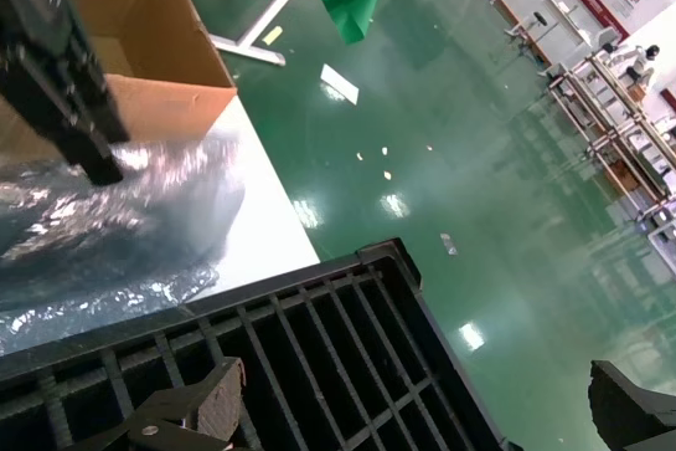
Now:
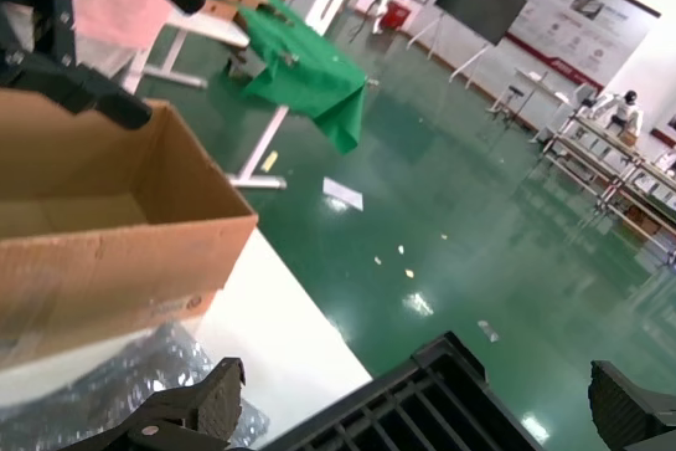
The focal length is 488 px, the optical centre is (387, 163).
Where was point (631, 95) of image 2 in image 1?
[654, 50]
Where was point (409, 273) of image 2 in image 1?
[387, 175]
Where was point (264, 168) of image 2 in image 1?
[266, 41]
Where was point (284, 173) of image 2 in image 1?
[285, 50]
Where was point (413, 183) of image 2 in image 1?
[413, 89]
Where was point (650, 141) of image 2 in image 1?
[657, 100]
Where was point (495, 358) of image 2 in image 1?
[445, 269]
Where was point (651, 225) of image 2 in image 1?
[632, 182]
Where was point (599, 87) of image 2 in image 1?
[624, 34]
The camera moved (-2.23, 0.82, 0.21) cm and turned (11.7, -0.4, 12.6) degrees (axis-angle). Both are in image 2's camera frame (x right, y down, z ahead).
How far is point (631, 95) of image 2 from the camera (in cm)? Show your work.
In image 1: (654, 50)
Lens distortion: small
With the camera's turn undone = (654, 50) rotated by (-11.7, 0.4, -12.6) degrees = (629, 97)
Shift in x = 629 − 631 = -2 px, too small to triangulate
Depth by eye ≈ 610.5 cm
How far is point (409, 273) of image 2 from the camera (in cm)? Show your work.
In image 1: (387, 175)
Lens distortion: small
With the camera's turn undone = (387, 175) rotated by (-11.7, 0.4, -12.6) degrees = (404, 275)
Shift in x = 404 − 409 = -5 px, too small to triangulate
Depth by eye ≈ 243.3 cm
